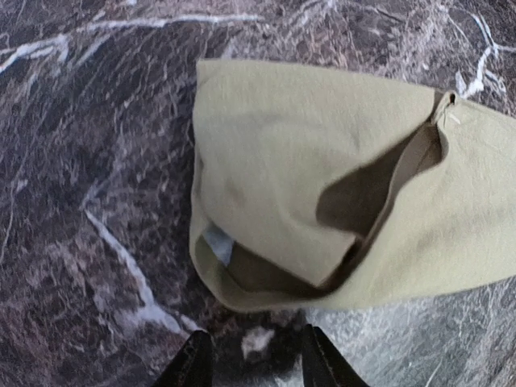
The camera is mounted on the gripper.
Question: by how far is the olive cloth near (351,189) above or below the gripper axis in the wrist cam image
(in centimeters) Just the number. Count up as positive.
Answer: 4.9

Question: How much further along its pointing direction must the tool tip go to reach the level of the olive cloth (centimeters)? Just the number.
Answer: 2.6

Question: From the wrist camera view, is the olive cloth on the gripper's left side?
Answer: No

